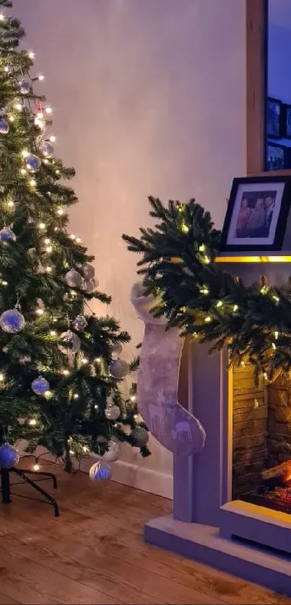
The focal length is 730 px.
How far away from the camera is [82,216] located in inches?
139

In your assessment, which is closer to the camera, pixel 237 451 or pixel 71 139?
pixel 237 451

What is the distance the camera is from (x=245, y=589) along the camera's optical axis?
2.20 meters

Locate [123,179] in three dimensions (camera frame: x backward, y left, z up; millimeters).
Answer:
(-3305, 97, 556)

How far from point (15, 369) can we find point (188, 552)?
96cm

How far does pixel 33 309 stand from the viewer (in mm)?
2910

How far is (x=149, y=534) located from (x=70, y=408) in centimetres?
57

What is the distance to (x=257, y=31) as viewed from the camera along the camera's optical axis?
2.67 m

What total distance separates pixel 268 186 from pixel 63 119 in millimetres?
1467

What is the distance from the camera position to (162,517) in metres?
2.66

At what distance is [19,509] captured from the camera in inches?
116

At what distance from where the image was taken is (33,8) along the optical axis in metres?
3.62

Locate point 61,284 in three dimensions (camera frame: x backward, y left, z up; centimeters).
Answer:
(-283, 32, 7)

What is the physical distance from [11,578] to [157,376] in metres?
0.79

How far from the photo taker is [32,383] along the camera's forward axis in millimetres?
2787

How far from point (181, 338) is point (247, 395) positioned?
332mm

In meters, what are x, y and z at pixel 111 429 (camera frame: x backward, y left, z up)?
(-2.95, 0.14, -0.51)

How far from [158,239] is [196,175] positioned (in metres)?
0.71

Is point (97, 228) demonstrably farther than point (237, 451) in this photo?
Yes

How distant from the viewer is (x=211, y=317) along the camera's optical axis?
7.46 feet

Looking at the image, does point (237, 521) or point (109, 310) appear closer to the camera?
point (237, 521)
